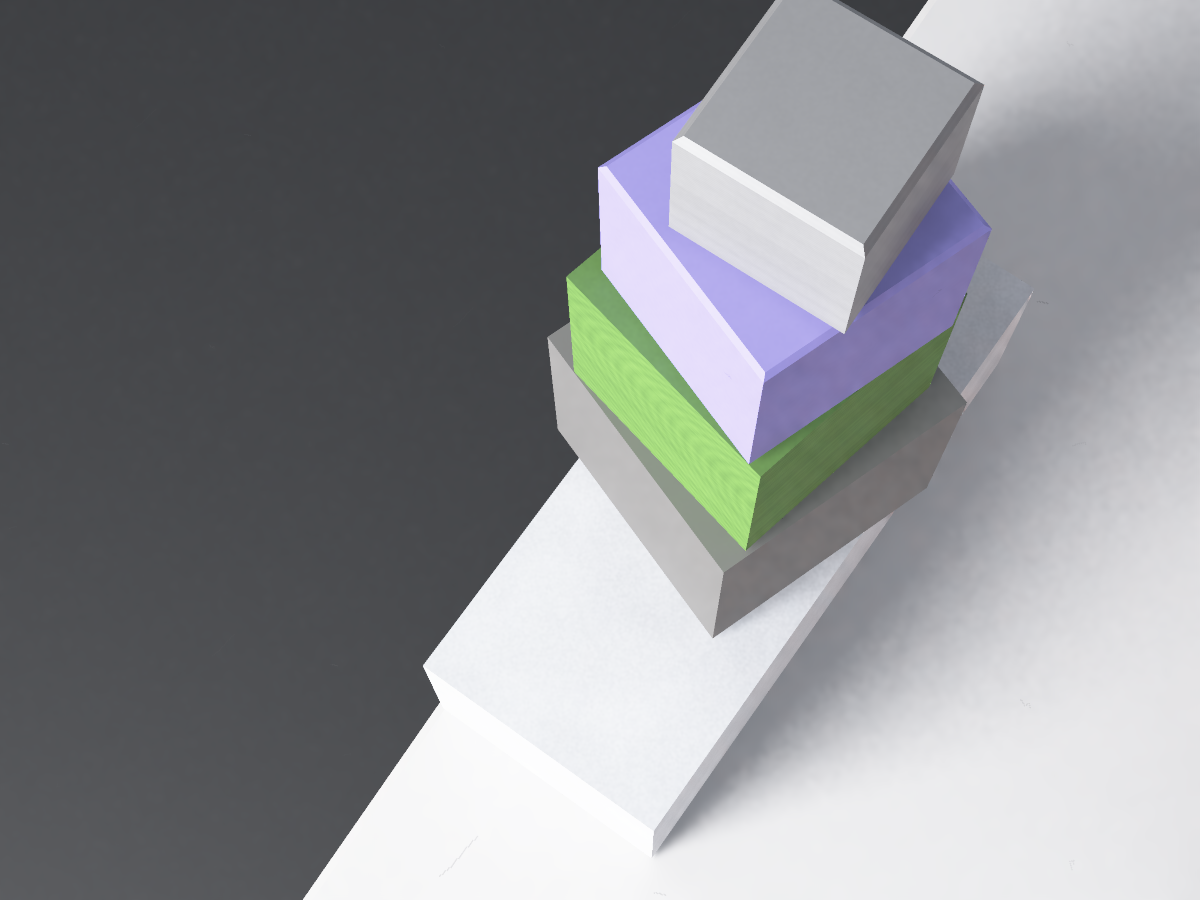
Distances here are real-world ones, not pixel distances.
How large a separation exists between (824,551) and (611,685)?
1.83 inches

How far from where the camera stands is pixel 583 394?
354 millimetres

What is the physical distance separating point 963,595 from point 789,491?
11.8 cm

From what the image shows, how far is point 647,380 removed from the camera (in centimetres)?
31.4

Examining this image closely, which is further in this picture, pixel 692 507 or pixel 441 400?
pixel 441 400

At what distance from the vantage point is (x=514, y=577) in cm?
39.1

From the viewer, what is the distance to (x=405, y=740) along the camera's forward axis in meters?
1.09

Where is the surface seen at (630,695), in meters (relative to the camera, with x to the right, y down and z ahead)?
(0.006, 0.045, 0.384)

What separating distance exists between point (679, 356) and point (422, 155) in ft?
3.01

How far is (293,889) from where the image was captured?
107.2 cm

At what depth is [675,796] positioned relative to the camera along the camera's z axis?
1.242 feet

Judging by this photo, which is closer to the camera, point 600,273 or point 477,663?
point 600,273

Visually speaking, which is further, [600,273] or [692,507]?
[692,507]

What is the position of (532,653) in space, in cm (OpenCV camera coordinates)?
(-1.3, 3.8, 38.7)

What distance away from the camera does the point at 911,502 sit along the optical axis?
1.441 feet

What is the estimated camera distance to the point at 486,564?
1.12 metres

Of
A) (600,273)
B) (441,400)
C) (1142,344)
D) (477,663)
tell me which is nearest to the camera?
(600,273)

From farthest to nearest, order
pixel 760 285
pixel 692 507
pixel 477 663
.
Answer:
1. pixel 477 663
2. pixel 692 507
3. pixel 760 285

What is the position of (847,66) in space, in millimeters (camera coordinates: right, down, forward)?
(30, -46, 248)

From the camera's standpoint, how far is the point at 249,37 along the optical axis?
1220 mm

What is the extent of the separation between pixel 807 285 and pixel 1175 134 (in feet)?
0.77

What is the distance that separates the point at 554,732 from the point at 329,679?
73.8 cm

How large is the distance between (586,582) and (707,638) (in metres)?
0.03
